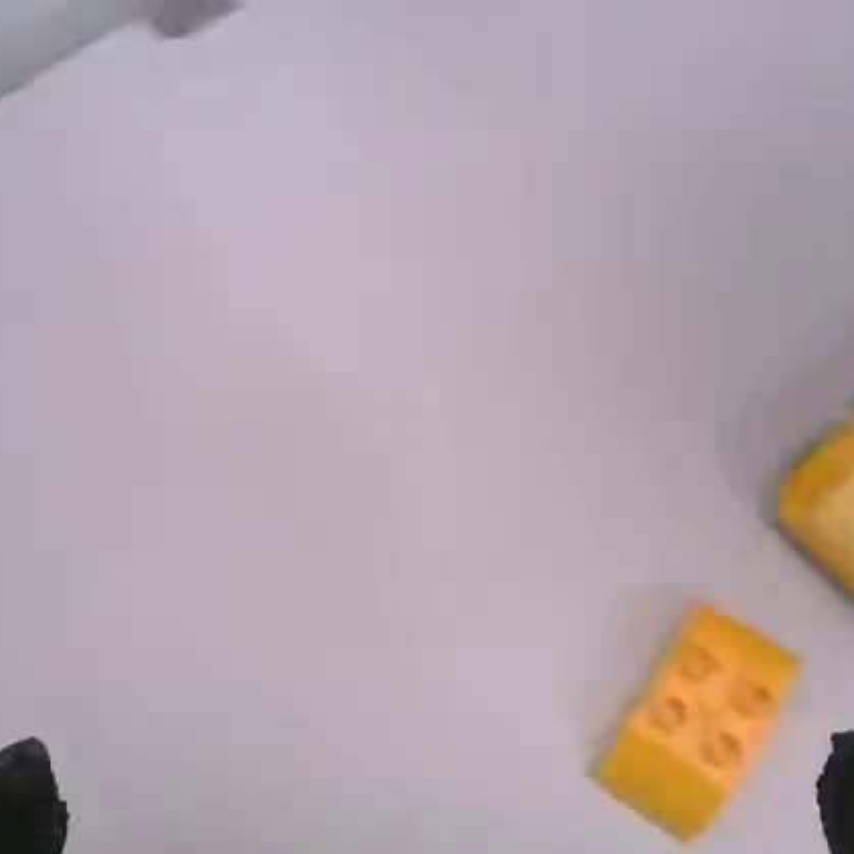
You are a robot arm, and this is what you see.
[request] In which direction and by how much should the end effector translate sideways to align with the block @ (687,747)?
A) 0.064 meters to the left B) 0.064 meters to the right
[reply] B)
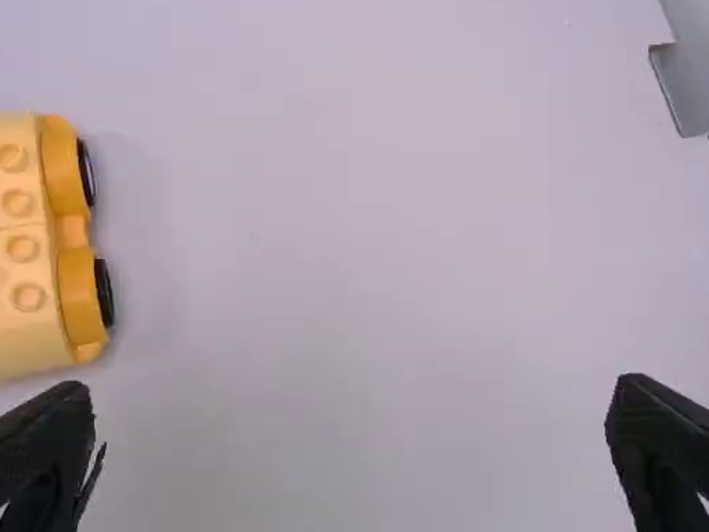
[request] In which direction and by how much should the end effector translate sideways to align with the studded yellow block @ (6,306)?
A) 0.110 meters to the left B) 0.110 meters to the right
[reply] A)
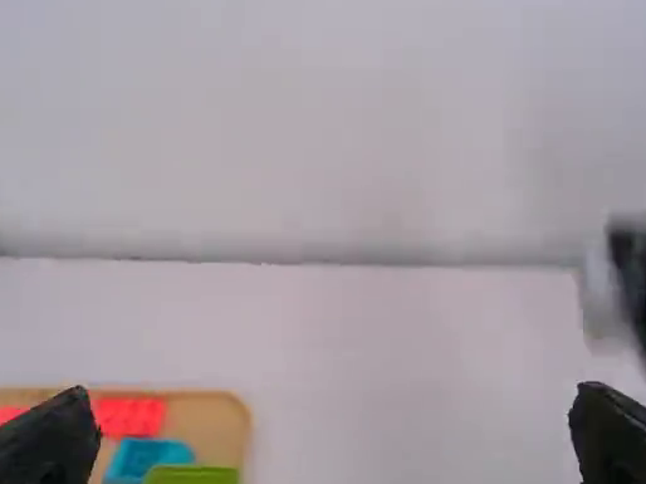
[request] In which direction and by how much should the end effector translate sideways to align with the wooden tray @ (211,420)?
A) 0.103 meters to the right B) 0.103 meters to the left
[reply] B)
